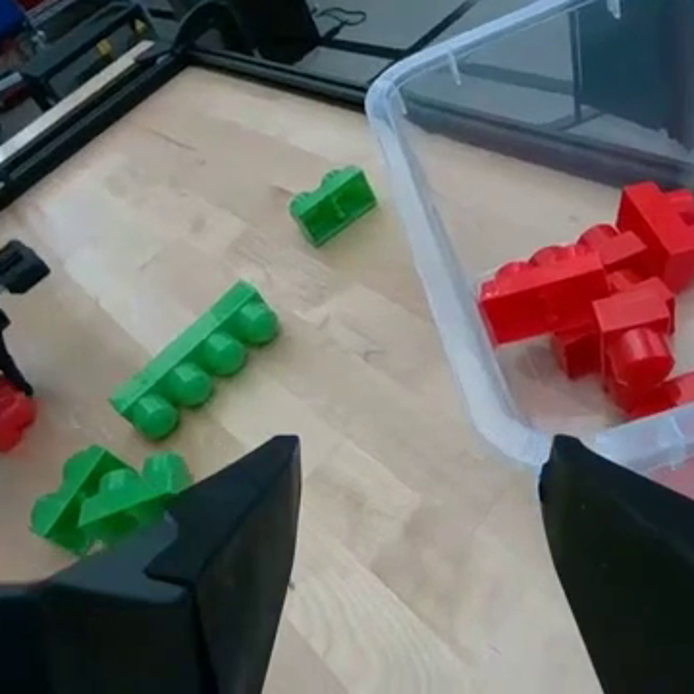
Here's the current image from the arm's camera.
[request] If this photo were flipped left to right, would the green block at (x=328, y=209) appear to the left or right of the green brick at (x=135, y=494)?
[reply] left
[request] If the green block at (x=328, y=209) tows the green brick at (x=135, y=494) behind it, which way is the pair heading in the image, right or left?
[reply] right
